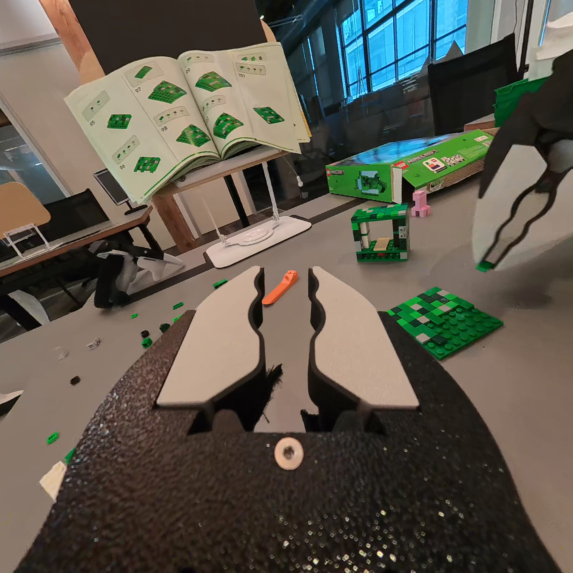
Which has more distance from the camera: the spot at column 419, row 346 or the spot at column 454, row 45?
(1) the spot at column 454, row 45
(2) the spot at column 419, row 346

(1) the spot at column 454, row 45

Work out how far the spot at column 302, row 312 is from the camera's viewpoint.
(1) 11.2 in
(2) 23.4 in

(1) 11.2 in

The spot at column 287, row 80 is how far from the camera?
(1) 18.5 in
(2) 31.0 in

(1) 18.5 in

